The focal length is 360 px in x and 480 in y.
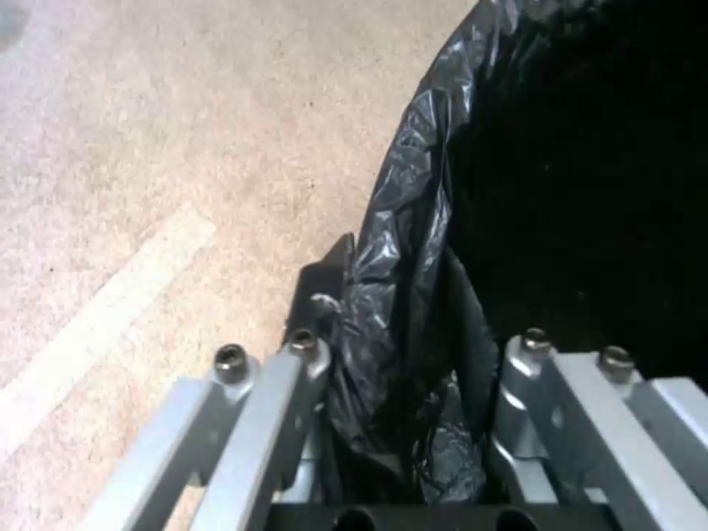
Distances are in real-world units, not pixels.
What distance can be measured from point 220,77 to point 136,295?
205 mm

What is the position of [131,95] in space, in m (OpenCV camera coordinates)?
(-0.253, -0.151, 0.408)

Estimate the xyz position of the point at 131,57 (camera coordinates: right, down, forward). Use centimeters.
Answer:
(-26.5, -19.3, 42.8)

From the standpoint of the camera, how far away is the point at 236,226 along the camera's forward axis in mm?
352

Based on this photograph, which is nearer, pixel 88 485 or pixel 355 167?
pixel 88 485

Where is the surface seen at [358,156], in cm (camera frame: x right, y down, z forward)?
(0.5, -8.9, 37.2)

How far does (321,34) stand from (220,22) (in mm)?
128

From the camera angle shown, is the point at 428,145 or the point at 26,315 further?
the point at 26,315

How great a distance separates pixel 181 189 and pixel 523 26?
0.34 metres

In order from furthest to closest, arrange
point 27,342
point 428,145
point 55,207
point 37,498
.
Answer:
point 55,207 > point 27,342 > point 37,498 > point 428,145

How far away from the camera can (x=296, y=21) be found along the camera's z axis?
17.14 inches

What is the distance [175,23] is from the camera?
1.452 feet

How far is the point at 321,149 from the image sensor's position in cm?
37.7

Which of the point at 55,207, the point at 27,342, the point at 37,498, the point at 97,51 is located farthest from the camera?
the point at 97,51

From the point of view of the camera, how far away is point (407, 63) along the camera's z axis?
0.41m

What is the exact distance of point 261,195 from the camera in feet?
1.19

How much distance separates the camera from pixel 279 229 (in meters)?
0.35

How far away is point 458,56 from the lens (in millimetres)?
109

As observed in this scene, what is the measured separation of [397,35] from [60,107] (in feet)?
1.28

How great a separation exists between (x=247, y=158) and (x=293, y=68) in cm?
10.3

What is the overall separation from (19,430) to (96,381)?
0.06m

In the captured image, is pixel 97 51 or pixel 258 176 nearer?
pixel 258 176

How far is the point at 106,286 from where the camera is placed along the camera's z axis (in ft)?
1.10
